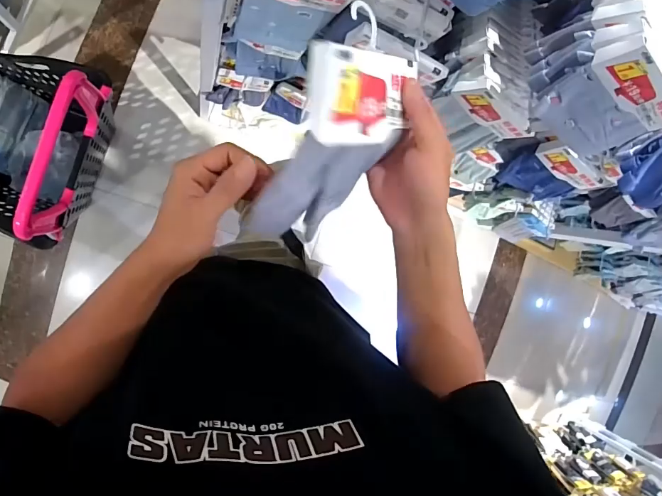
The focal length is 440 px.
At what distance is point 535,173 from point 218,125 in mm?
1078

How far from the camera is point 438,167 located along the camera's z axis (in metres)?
0.346

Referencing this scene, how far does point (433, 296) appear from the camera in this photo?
404 millimetres

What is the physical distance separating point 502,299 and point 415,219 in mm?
1986

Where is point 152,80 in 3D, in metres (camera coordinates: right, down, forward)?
(-0.620, -0.610, 1.388)

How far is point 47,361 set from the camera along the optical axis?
0.318m

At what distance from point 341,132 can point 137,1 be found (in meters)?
1.531

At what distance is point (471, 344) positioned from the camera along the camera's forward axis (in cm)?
42.7

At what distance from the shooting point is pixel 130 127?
1.380 metres

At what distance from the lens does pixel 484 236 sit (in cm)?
198.2

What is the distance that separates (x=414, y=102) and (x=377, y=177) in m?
0.081

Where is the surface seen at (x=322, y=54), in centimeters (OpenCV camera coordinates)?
(-0.1, -12.3, 25.9)

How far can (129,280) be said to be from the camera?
33.2cm

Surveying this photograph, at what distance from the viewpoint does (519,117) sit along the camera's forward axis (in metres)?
0.557

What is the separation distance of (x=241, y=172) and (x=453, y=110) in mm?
403

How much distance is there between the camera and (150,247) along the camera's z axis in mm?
331

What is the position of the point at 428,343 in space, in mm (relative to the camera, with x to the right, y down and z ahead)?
(98, 92, 414)
